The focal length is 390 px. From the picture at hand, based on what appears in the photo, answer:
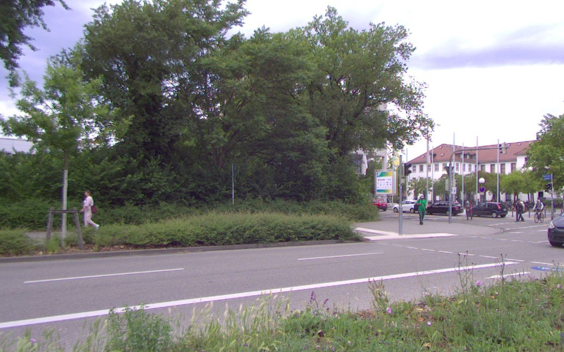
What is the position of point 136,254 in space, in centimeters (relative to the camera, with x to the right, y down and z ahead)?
(-391, 202, 1046)

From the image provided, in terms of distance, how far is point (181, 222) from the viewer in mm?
12289

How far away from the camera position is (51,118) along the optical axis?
10.2 meters

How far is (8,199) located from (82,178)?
110 inches

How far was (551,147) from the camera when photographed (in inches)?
1515

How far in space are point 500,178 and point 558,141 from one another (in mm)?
20802

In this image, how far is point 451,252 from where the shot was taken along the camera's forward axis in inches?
417

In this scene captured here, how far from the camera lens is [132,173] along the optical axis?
18062 mm

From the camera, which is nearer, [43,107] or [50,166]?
[43,107]

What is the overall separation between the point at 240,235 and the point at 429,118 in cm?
2513

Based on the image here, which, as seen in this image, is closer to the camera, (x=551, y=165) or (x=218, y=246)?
(x=218, y=246)

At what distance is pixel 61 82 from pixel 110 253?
15.6 feet

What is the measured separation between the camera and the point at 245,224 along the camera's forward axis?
12.9 metres

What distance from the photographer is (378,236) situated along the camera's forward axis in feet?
51.8

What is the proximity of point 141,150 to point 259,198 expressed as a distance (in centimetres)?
659

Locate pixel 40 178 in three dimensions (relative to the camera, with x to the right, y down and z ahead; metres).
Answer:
(-10.24, 0.12, 16.78)

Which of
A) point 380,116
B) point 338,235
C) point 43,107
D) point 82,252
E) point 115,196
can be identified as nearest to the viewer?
point 82,252

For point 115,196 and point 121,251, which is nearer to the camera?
point 121,251

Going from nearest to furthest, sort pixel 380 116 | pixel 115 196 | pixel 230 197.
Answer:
1. pixel 115 196
2. pixel 230 197
3. pixel 380 116

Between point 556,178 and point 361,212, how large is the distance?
31054 mm

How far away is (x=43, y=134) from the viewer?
1020cm

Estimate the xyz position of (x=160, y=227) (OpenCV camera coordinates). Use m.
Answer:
(-3.69, 1.50, 11.89)

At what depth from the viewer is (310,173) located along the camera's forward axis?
22.1 metres
